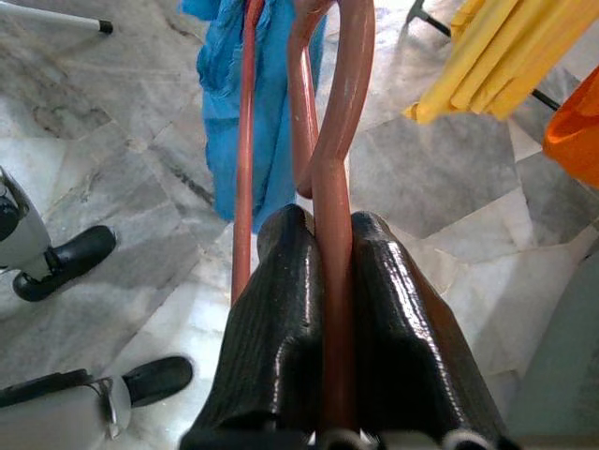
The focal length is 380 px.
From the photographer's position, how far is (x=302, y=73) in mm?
131

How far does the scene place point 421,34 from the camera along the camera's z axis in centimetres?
104.9

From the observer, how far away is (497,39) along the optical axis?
0.560 metres

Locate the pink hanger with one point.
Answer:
(329, 187)

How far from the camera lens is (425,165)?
0.909m

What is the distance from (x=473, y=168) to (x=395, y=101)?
0.254 meters

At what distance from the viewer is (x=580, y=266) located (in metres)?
0.800

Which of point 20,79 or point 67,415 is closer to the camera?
point 67,415

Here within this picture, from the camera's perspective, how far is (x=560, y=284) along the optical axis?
0.855 metres

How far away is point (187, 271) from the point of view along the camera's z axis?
73.2 cm

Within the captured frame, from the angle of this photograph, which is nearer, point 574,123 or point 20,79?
point 574,123

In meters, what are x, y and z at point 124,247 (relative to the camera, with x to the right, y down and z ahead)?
(-0.340, 0.049, 0.731)

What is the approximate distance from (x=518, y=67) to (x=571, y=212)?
54.6 centimetres

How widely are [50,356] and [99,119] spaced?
0.485 m

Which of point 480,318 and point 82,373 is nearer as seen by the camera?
point 82,373

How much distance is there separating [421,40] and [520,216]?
1.780ft

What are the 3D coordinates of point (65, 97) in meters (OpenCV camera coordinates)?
(-0.515, -0.272, 0.825)

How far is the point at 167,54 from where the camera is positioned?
2.951ft
